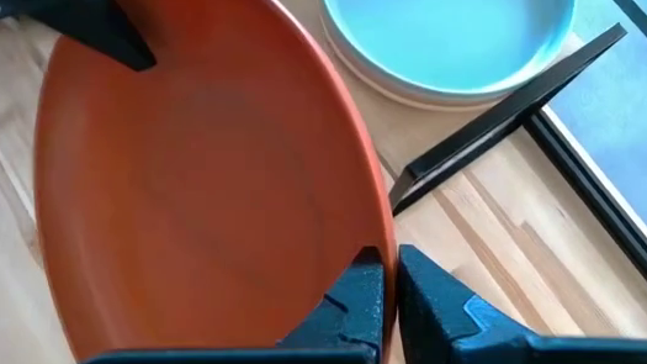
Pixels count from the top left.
> Which is the more faraway one, the spot at pixel (330, 330) or the spot at pixel (477, 121)? Tell me briefly.
Farther: the spot at pixel (477, 121)
> What is the depth separation between the spot at pixel (113, 153) and the spot at pixel (14, 349), the farther of the two? Tell me briefly.
Estimated 7.8 inches.
> For this image, determine the depth of the spot at pixel (631, 235). Tell me briefly.
Close to 16.1 inches.
> Distance of the spot at pixel (631, 235) relative to the spot at pixel (17, 209)? Tell me briefly.
Close to 25.3 inches.
> Estimate the distance between the camera and the spot at pixel (598, 135). Answer in a sentence.
The spot at pixel (598, 135) sits about 54.8 inches away.
> How long would a straight line from the spot at pixel (598, 135) to the spot at pixel (330, 330) be? Tell me briefly.
Looks like 66.0 inches.
> Tell me how far it is between the spot at pixel (477, 121) and the spot at pixel (14, 349). Answer in a sentence.
I get 17.9 inches.
> Camera-to-spot at pixel (17, 209) range? Tell me briefly.
Roughly 16.5 inches from the viewpoint.
